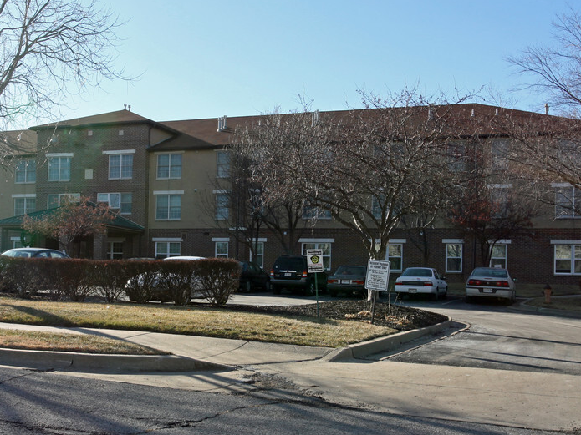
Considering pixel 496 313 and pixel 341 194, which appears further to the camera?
pixel 496 313

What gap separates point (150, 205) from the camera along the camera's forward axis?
4118 cm

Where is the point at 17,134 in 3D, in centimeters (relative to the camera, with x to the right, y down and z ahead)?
(-883, -270, 2082)

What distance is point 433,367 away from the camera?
10.0 m

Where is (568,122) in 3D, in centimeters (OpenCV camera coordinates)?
(870, -300, 2160)

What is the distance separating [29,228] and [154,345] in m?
23.2

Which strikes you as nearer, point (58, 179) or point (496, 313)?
point (496, 313)

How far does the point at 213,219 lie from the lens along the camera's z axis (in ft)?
127

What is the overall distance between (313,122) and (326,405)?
1572 centimetres

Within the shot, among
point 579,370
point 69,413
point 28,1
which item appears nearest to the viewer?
point 69,413

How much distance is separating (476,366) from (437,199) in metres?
6.92

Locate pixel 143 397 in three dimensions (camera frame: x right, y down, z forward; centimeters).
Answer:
(-162, 197, 720)

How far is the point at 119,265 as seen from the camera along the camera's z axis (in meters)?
17.7

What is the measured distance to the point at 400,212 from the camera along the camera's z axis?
54.9ft

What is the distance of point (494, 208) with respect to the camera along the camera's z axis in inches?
1234

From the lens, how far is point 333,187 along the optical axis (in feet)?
52.7

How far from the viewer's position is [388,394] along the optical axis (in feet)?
26.3

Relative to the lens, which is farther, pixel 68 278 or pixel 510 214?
pixel 510 214

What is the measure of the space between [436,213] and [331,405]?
11379 millimetres

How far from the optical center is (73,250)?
133 feet

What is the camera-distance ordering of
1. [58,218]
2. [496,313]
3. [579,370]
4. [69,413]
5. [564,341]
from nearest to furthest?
[69,413] < [579,370] < [564,341] < [496,313] < [58,218]

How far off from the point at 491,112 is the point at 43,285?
15.4 meters

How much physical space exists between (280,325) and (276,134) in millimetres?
8680
